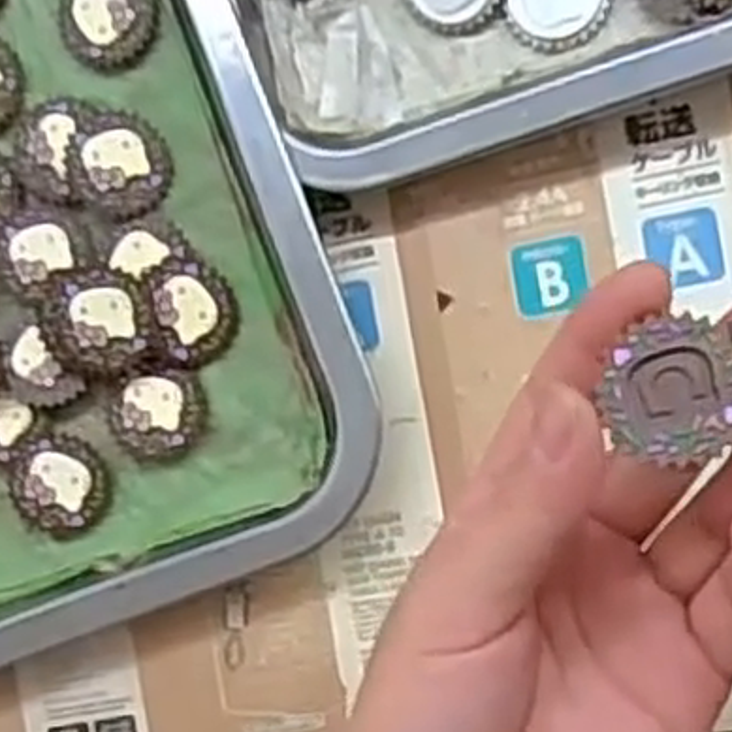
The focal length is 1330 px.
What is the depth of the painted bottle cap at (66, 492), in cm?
37.8
